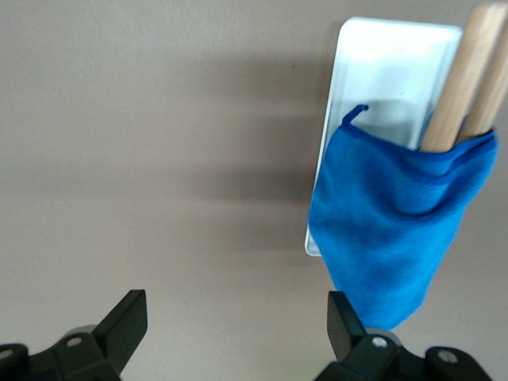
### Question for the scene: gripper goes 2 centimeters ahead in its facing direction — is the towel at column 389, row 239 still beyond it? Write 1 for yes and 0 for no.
1

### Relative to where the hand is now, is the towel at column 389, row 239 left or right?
For the towel at column 389, row 239, it's right.

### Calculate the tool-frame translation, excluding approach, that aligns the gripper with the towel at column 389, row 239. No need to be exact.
The gripper should go 10 centimeters right and 3 centimeters up.

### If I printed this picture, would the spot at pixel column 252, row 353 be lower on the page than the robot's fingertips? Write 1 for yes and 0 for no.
1.

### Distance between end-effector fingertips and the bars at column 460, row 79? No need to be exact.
It's 17 centimeters.

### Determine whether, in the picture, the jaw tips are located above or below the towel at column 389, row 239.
The jaw tips appear below the towel at column 389, row 239 in the picture.

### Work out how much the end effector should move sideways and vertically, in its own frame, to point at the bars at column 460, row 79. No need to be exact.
The alignment correction needed for the bars at column 460, row 79 in the gripper frame is 12 centimeters right and 12 centimeters up.

